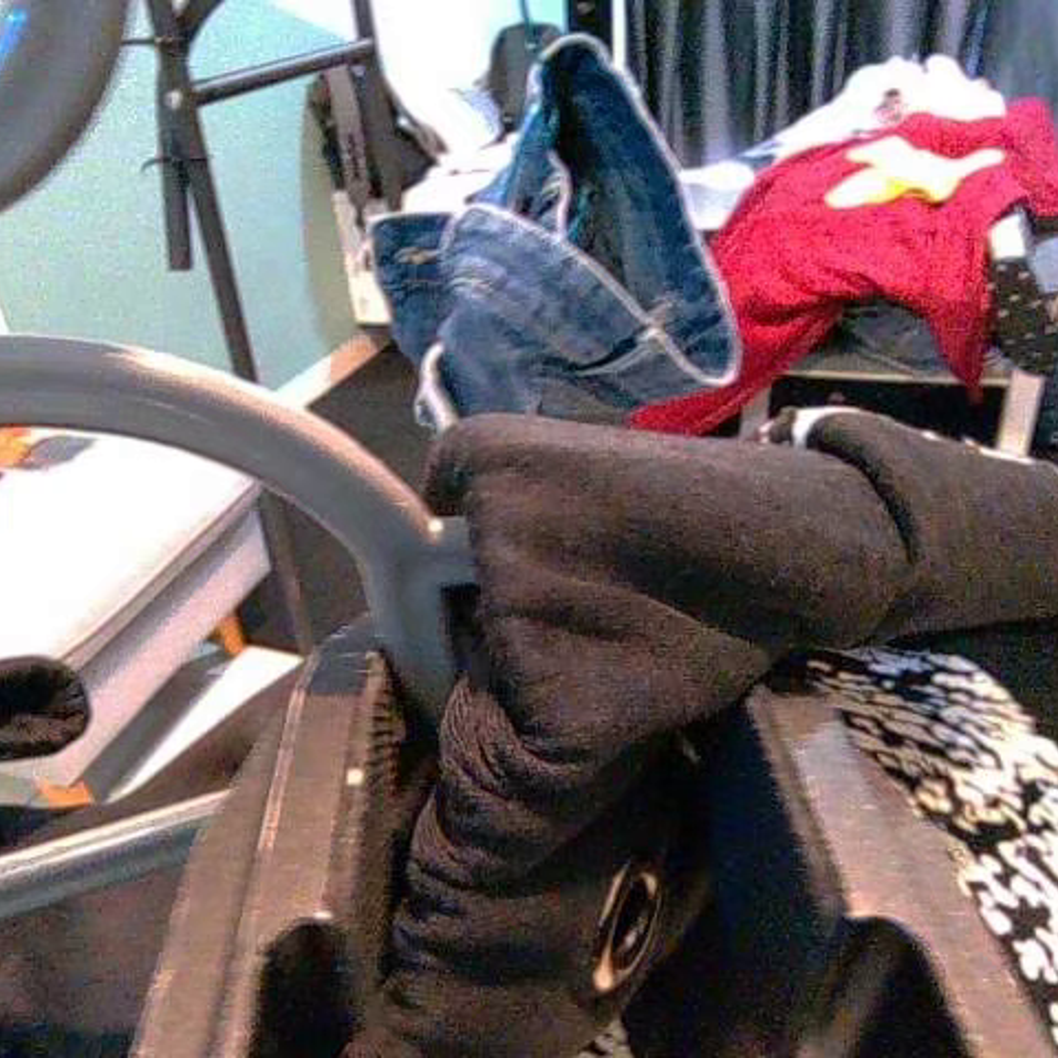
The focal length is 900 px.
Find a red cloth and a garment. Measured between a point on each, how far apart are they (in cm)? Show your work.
Red cloth: pixel (904, 254), depth: about 124.6 cm
Garment: pixel (567, 292), depth: about 43.3 cm
Difference in the image plane: about 61.9 cm
Depth difference = 124.6 - 43.3 = 81.3 cm
Total distance = sqrt(difference in the image plane^2 + depth difference^2) = sqrt(61.9^2 + 81.3^2) = 102.2 cm
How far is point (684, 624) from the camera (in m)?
0.079
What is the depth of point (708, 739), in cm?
8.6
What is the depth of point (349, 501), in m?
0.089
